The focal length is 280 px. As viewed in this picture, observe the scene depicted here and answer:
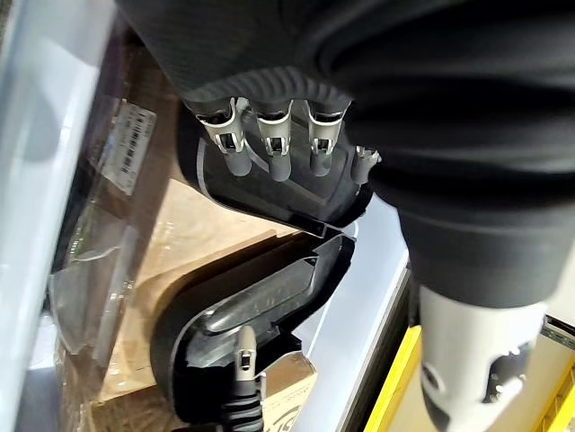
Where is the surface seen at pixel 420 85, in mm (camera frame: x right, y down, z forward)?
(22, -26, 50)

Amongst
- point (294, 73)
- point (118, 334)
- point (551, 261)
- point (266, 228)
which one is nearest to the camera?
point (551, 261)

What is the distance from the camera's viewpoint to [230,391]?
0.856ft

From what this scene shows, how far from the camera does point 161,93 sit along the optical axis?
23.6 cm

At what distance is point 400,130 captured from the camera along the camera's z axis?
0.179 ft

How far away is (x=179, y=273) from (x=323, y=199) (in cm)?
18.2

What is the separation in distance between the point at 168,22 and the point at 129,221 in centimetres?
20.8

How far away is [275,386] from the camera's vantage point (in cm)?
32.9

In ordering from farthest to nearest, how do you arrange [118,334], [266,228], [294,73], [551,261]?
[266,228] → [118,334] → [294,73] → [551,261]

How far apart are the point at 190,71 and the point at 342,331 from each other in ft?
1.470

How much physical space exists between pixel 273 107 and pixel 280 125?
20mm

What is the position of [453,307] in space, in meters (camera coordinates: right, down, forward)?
(0.036, 0.017, 0.063)

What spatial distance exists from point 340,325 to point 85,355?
341 mm

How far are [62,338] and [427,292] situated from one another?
30.9 cm

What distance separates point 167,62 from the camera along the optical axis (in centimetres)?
8.1

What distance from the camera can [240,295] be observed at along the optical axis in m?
0.263

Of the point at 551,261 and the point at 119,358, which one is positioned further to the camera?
the point at 119,358

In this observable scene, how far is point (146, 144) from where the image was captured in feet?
0.782

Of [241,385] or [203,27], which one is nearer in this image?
[203,27]

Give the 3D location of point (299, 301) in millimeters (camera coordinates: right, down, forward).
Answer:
(7, 86, 352)

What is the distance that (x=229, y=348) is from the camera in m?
0.285

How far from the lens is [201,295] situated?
246 mm

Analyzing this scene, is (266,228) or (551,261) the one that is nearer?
(551,261)
